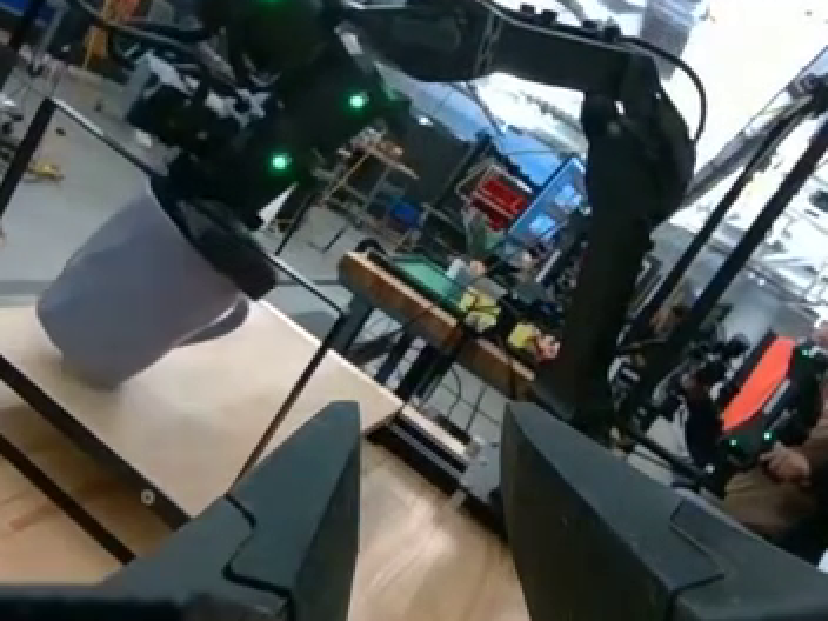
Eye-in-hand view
What's the lateral misalignment of the lavender-blue mug at pixel (137,297) relative to the jaws? No need to be exact.
It comes to 136 millimeters left.

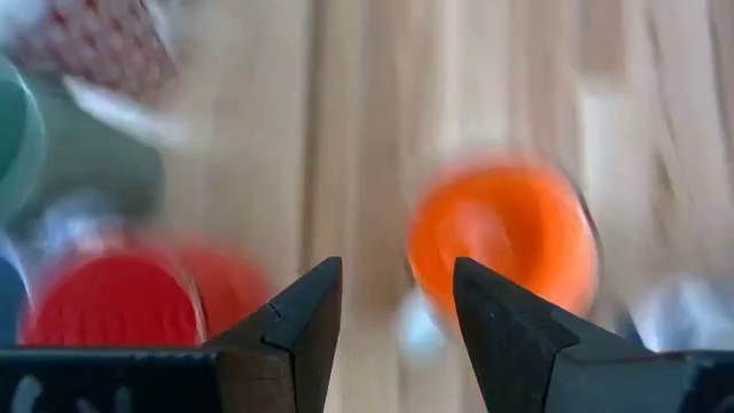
What's the lateral misalignment of the red mug at pixel (109,299) relative to the jaws? No need to be exact.
It comes to 131 millimeters left.

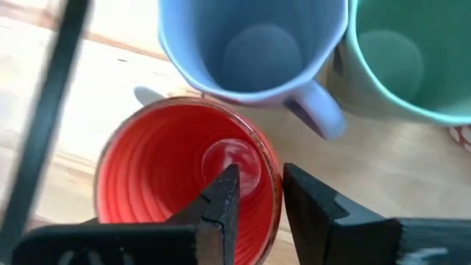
What's the lateral misalignment of the green mug at pixel (408,62) relative to the jaws? No need to be exact.
It comes to 124 millimeters right.

